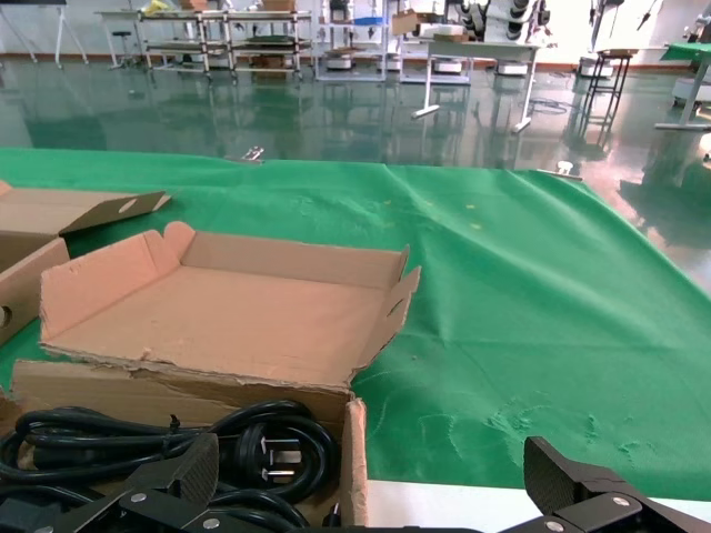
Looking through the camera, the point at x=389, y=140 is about 3.00 m away.
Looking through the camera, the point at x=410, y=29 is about 2.79 m away.
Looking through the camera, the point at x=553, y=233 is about 0.51 m away.
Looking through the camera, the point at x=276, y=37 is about 4.18 m away.
